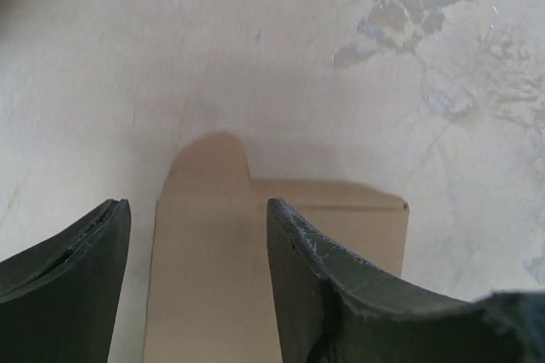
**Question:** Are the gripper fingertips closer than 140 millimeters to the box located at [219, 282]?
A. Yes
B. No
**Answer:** A

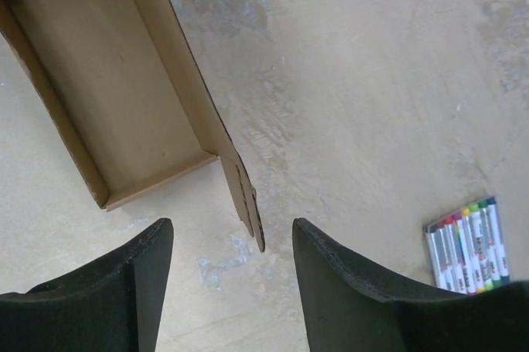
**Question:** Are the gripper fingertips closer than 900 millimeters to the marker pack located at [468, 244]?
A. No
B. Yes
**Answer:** B

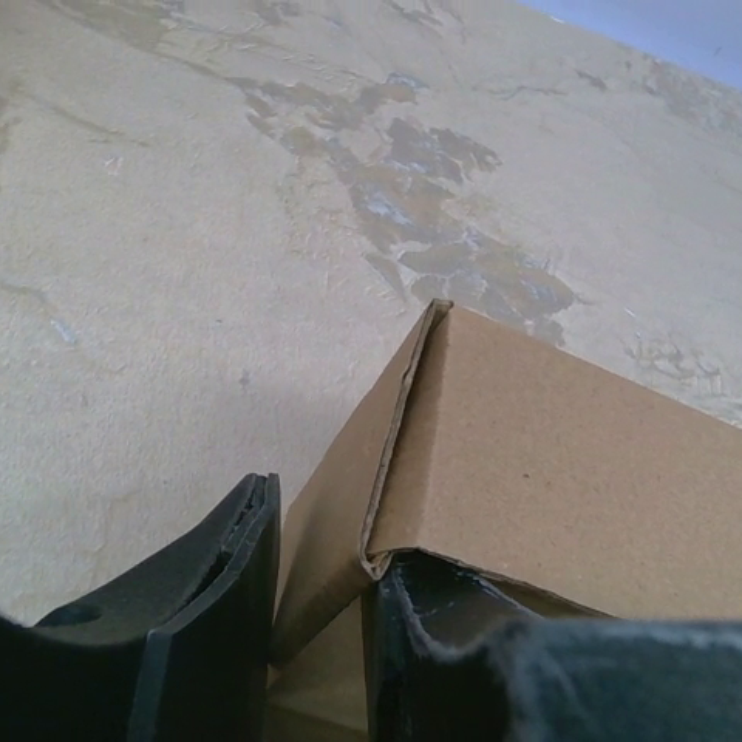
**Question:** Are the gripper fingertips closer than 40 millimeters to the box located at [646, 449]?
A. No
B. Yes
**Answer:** A

